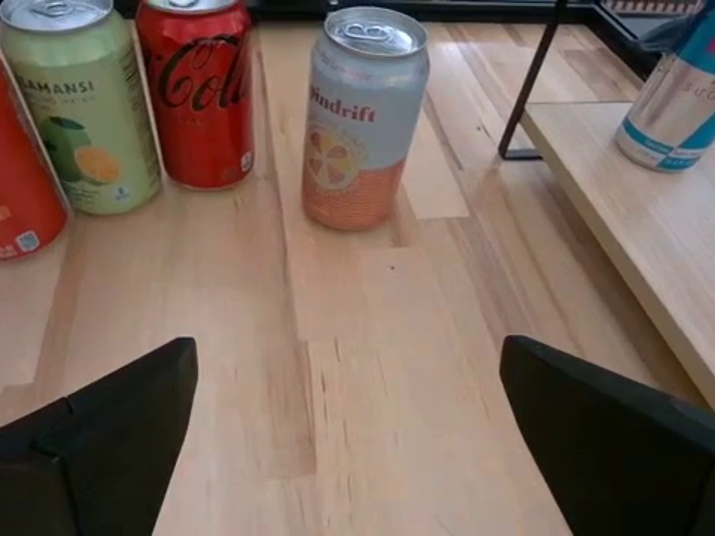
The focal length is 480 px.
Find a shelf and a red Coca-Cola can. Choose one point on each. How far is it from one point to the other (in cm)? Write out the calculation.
Shelf: at (671, 255), depth ≈ 27.1 cm
Red Coca-Cola can: at (194, 90), depth ≈ 27.7 cm
Gap in the image plane ≈ 28.8 cm
Depth gap = 27.7 - 27.1 = 0.6 cm
Straight-line distance = √(gap in the image plane² + depth gap²) = √(28.8² + 0.6²) = 28.8 cm
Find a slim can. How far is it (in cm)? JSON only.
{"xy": [709, 82], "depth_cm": 27.1}
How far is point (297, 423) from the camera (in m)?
0.242
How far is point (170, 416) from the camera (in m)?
0.091
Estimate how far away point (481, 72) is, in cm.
48.3
